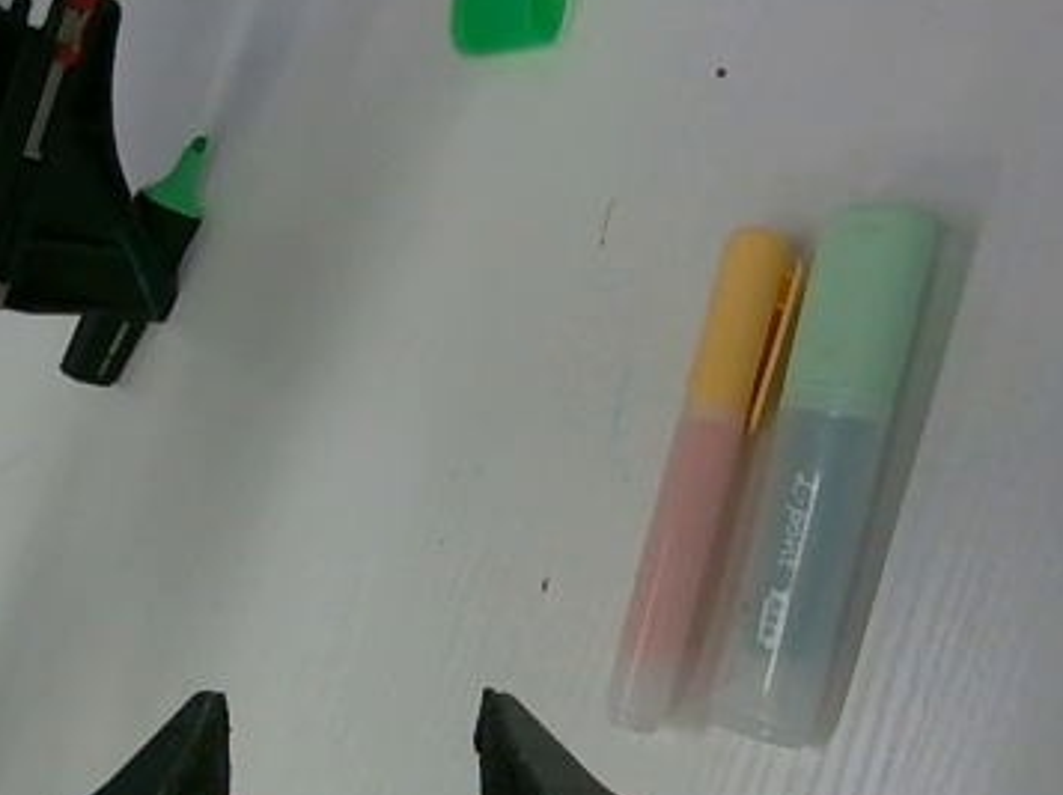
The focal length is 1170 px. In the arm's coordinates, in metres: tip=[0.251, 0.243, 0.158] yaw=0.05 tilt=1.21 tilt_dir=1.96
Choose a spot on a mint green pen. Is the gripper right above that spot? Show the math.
Mint green pen: at (820, 510)
Going straight down, the gripper lands at: (788, 755)
Error right in the picture ≈ 0.015 m
Error up in the picture ≈ 0.051 m
Picture right, in the arm's axes = (cos(yaw), sin(yaw)) = (cos(0.05), sin(0.05)) = (0.999, 0.050)
Picture up, in the arm's axes = (-sin(yaw), cos(yaw)) = (-0.050, 0.999)
Move = error right · picture right + error up · picture up = 0.015 · (0.999, 0.050) + 0.051 · (-0.050, 0.999) = (0.012, 0.052) m
New position = tip + move = (0.251, 0.243) + (0.012, 0.052) = (0.263, 0.295) m
Distance to move = √(0.012² + 0.052²) = 0.053 m
Lined up (within 0.02 m)? 0.053 ≥ 0.02, so no
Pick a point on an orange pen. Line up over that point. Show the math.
Orange pen: at (701, 498)
Going straight down, the gripper lands at: (788, 755)
Error right in the picture ≈ -0.010 m
Error up in the picture ≈ 0.059 m
Picture right, in the arm's axes = (cos(yaw), sin(yaw)) = (cos(0.05), sin(0.05)) = (0.999, 0.050)
Picture up, in the arm's axes = (-sin(yaw), cos(yaw)) = (-0.050, 0.999)
Move = error right · picture right + error up · picture up = -0.010 · (0.999, 0.050) + 0.059 · (-0.050, 0.999) = (-0.013, 0.058) m
New position = tip + move = (0.251, 0.243) + (-0.013, 0.058) = (0.238, 0.301) m
Distance to move = √((-0.013)² + 0.058²) = 0.059 m
Lined up already (within 0.02 m)? 0.059 ≥ 0.02, so no
